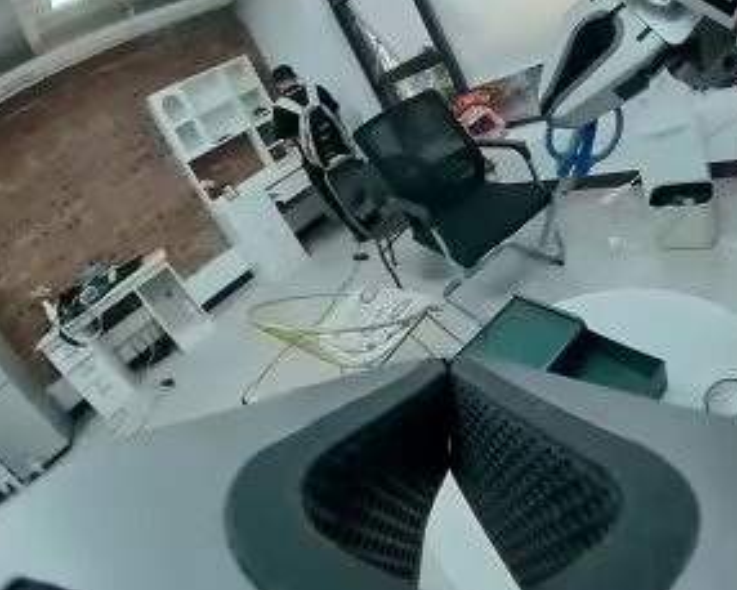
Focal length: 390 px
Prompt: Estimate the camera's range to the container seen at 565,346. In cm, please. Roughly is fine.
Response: 50

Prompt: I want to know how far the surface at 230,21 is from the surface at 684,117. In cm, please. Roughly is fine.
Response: 401

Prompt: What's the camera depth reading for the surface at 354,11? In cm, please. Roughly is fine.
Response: 271

